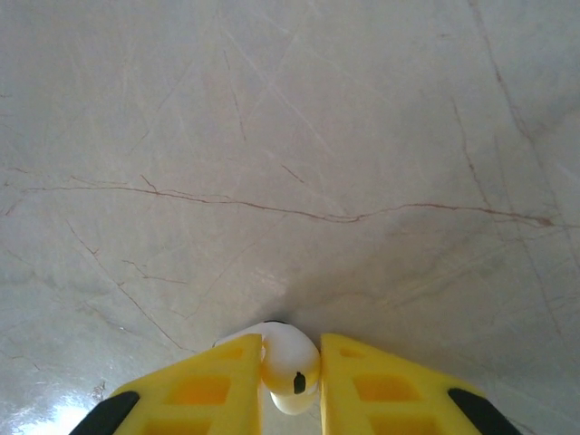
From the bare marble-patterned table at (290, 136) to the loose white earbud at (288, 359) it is 2.1 inches.
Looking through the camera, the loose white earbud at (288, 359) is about 3.4 inches away.
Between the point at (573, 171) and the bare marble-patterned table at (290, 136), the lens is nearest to the point at (573, 171).
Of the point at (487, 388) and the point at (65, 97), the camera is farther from the point at (65, 97).
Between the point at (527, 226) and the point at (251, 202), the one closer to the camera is the point at (527, 226).
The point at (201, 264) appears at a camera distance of 4.1 inches.
